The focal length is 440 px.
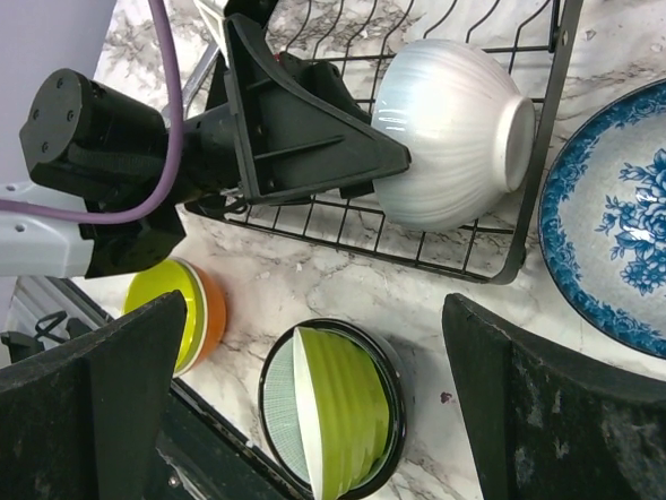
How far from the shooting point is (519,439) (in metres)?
0.089

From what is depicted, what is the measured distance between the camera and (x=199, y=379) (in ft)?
1.564

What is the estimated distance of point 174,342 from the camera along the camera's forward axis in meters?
0.140

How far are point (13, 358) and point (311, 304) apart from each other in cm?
33.5

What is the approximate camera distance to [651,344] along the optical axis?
195 millimetres

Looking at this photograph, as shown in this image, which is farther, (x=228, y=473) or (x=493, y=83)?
(x=228, y=473)

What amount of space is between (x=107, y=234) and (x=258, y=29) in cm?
17.7

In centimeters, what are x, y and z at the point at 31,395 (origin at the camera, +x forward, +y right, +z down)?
(7.4, -5.1, 2.5)

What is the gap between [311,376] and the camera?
26.2 cm

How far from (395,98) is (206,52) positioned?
36.9 centimetres

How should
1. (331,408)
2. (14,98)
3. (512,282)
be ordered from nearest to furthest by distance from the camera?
(331,408) → (512,282) → (14,98)

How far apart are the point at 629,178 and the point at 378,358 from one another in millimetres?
177

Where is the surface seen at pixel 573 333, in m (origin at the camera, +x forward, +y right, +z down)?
(0.293, 0.159, 0.055)

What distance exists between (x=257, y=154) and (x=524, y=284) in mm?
205

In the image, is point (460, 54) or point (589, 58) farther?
point (589, 58)

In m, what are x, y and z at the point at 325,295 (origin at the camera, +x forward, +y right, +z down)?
(0.401, -0.007, 0.041)

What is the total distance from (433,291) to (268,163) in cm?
17.5

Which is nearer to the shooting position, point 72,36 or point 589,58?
point 589,58

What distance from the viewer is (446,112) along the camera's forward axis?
22.9 centimetres

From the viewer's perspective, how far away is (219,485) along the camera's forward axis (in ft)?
1.463

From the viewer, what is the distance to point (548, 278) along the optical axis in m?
0.303

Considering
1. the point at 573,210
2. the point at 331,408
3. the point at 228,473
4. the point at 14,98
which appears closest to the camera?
the point at 573,210

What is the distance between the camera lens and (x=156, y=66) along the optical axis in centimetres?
57.4
